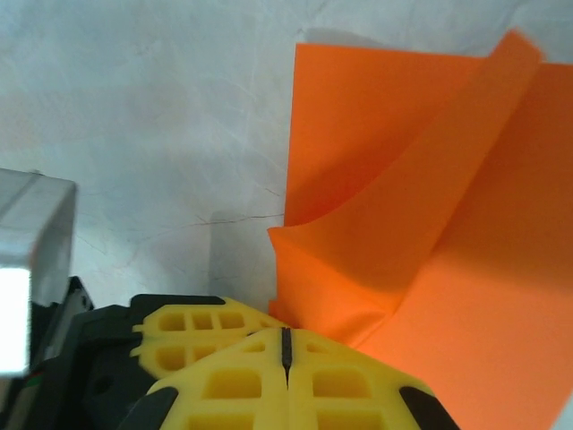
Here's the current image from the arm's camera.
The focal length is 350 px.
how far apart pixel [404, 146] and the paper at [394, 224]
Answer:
0.9 inches.
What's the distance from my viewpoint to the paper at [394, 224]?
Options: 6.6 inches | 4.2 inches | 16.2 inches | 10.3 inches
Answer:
4.2 inches
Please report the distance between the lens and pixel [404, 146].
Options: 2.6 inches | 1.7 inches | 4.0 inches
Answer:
4.0 inches
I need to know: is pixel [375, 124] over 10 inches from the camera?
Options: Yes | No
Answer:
No
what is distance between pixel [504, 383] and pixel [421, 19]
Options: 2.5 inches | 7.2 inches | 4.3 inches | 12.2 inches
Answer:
4.3 inches
